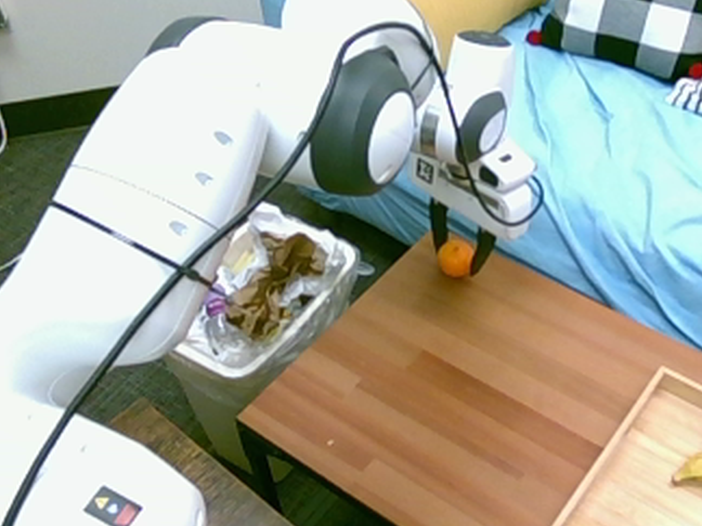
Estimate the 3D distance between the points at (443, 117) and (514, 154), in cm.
16.9
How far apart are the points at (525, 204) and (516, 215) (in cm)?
2.0
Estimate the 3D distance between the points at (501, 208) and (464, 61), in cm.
20.7
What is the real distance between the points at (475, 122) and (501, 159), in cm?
13.6
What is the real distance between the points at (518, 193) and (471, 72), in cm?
18.4
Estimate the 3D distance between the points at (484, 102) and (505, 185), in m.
0.133
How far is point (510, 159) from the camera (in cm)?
112.7
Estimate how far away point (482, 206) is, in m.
1.170
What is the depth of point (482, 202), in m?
1.166
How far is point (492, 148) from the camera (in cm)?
104.4
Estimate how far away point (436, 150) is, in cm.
101.6
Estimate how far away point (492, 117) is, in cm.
100.8
